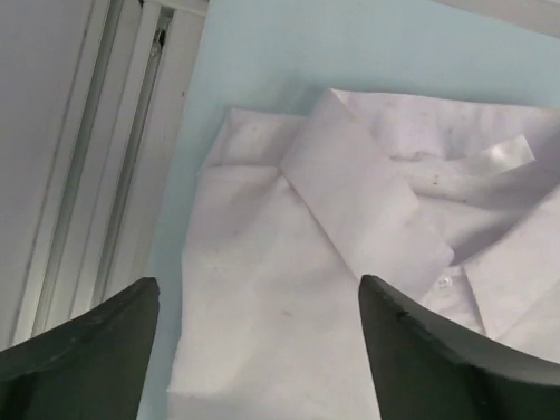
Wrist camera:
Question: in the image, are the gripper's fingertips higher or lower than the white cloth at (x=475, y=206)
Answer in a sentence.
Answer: The gripper's fingertips are lower in the image.

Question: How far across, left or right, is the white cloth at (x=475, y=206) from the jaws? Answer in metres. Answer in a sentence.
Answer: The arm's lateral step to align the jaws with the white cloth at (x=475, y=206) is 0.125 m right.

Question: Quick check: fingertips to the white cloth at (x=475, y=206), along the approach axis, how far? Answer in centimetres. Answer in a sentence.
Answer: The approach-axis offset between the TCP and the white cloth at (x=475, y=206) is 9.0 cm.

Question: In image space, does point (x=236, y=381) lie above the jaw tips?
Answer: No.

